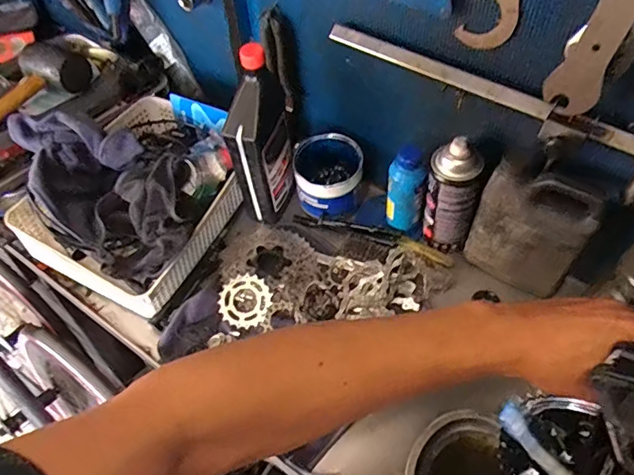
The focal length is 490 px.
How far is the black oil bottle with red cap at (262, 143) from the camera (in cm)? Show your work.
Edges: (242, 44), (272, 223)
True size ≈ 25.1 cm
Size in pixels = √((272 − 242)² + (223 − 44)²) = 181 px
Depth = focal length × true size ÷ size in pixels = 490 × 25.1 ÷ 181 = 68.0 cm
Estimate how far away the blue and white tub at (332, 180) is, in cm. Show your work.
Edges: (329, 132), (329, 216)
True size ≈ 12.8 cm
Size in pixels = 216 − 132 = 84 px
Depth = focal length × true size ÷ size in pixels = 490 × 12.8 ÷ 84 = 74.7 cm
